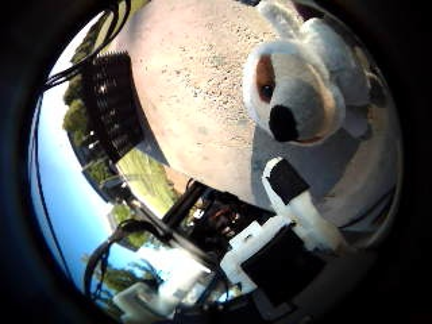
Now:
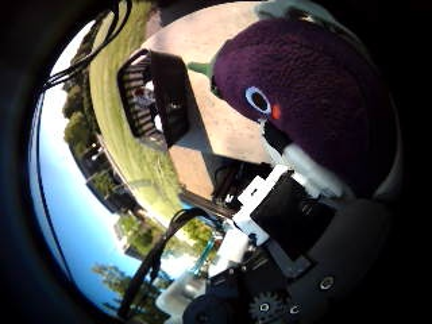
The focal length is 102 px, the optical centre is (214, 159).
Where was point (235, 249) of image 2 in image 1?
[186, 276]
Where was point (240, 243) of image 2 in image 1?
[193, 273]
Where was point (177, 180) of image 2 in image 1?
[165, 177]
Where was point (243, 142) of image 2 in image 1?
[197, 163]
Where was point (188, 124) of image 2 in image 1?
[141, 132]
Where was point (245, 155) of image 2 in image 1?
[203, 179]
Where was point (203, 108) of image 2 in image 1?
[148, 113]
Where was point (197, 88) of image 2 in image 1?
[139, 87]
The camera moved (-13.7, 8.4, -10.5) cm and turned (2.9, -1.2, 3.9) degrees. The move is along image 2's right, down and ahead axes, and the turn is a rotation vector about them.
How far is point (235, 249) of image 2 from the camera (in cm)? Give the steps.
In image 1: (186, 276)
Lens distortion: too large to triangulate
Estimated depth ≈ 28.7 cm
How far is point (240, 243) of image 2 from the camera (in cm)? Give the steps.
In image 1: (193, 273)
Lens distortion: too large to triangulate
Estimated depth ≈ 30.2 cm
